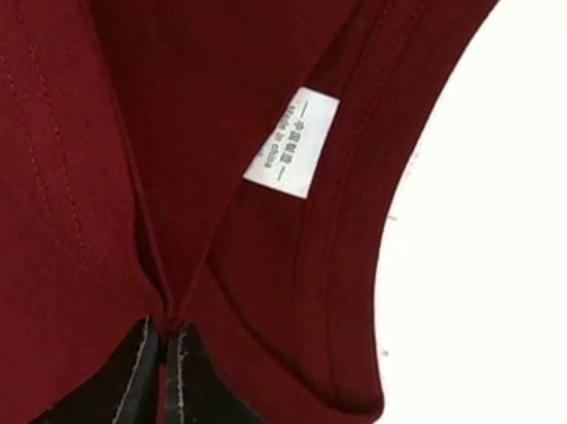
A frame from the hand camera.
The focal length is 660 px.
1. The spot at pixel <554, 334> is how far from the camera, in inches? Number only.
8.2
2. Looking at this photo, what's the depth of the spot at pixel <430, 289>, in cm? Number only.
21.0
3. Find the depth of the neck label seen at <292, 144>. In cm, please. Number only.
19.9
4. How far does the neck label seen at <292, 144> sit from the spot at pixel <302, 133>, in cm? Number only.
0.4
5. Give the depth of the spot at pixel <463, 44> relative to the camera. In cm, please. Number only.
19.0
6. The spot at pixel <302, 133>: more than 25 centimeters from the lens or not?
nope
